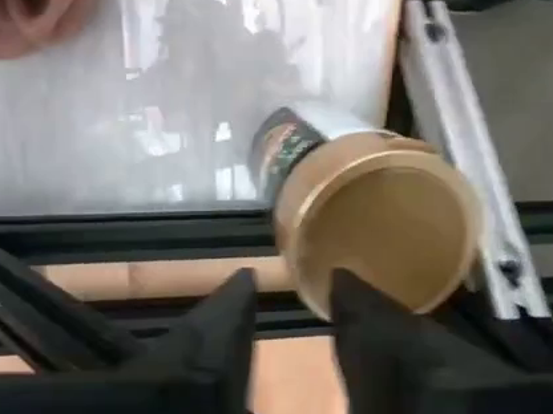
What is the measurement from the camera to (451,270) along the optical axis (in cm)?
13.6

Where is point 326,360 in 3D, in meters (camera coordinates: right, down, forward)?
(0.033, 0.102, 0.285)

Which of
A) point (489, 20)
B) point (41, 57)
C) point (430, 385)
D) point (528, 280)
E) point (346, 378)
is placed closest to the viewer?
point (430, 385)

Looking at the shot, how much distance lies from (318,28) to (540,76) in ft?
3.698

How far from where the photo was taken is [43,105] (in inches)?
7.92

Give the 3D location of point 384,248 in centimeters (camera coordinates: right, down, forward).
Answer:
(3.4, 1.3, 13.7)

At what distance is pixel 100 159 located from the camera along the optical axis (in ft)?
0.707

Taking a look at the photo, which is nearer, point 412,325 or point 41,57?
point 412,325

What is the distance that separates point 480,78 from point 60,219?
3.638ft

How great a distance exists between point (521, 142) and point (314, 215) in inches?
48.46

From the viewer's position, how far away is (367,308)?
0.082 m

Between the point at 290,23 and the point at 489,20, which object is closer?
the point at 290,23

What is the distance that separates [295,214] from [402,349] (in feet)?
0.207

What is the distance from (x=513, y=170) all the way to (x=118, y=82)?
48.05 inches

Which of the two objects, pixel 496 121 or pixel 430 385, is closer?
pixel 430 385

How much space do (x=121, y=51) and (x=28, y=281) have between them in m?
0.112

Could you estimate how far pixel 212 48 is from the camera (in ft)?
0.678

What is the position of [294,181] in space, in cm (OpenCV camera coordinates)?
(0.5, -0.8, 13.5)

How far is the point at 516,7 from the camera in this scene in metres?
1.037

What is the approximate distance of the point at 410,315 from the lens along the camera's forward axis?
3.07 inches

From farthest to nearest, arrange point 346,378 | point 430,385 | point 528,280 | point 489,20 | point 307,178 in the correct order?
point 489,20, point 528,280, point 307,178, point 346,378, point 430,385

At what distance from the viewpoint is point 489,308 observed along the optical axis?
0.155m

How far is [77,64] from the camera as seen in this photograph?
198 mm
